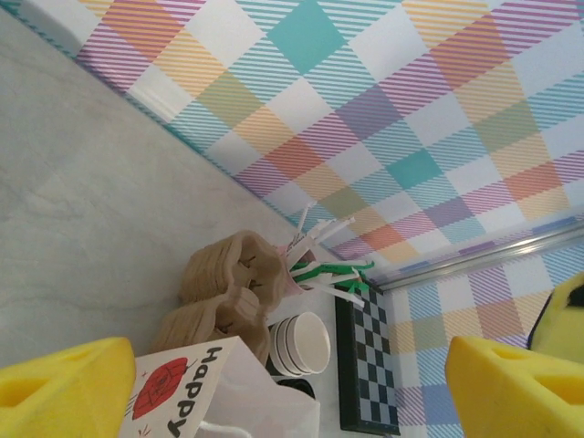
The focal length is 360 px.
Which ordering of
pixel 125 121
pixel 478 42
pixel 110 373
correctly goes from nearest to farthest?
pixel 110 373 → pixel 478 42 → pixel 125 121

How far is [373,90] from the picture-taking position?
1.957ft

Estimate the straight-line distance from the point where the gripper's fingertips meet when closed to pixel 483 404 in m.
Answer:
0.045

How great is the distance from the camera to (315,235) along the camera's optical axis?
58.1 cm

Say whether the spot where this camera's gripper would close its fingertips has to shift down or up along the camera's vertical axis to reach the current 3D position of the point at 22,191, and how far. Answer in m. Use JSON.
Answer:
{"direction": "up", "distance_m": 0.071}

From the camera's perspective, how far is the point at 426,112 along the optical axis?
0.624m

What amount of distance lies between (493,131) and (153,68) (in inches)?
23.81

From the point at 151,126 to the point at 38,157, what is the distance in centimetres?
20.7

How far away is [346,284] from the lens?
24.78 inches

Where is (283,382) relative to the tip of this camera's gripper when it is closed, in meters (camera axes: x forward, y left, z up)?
(0.493, 0.006, -0.231)

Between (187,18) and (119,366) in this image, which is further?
(187,18)

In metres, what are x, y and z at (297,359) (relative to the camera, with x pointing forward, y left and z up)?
(0.499, -0.014, -0.195)

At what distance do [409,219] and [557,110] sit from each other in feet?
1.181

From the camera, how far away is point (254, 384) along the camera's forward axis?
27.7 centimetres

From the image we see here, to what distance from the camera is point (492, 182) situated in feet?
2.452

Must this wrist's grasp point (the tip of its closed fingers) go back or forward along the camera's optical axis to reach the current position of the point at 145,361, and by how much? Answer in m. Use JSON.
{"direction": "forward", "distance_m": 0.243}

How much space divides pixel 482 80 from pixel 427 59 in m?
0.102

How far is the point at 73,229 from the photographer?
46.9 cm

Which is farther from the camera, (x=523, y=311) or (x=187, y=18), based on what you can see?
(x=523, y=311)

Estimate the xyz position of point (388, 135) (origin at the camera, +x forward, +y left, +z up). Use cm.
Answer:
(66.8, -19.0, 15.8)

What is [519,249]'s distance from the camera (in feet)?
2.907

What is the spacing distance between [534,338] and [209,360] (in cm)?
21.2

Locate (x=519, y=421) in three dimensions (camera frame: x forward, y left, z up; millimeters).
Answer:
(66, -43, -37)

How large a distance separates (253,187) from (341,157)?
211mm

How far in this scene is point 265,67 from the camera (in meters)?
0.576

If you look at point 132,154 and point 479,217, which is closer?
point 132,154

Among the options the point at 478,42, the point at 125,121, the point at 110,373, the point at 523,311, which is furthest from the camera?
the point at 523,311
